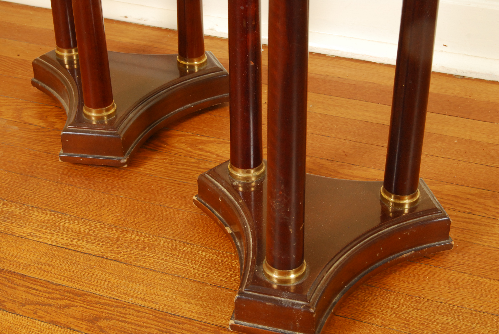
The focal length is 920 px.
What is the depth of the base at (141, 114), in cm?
132.9
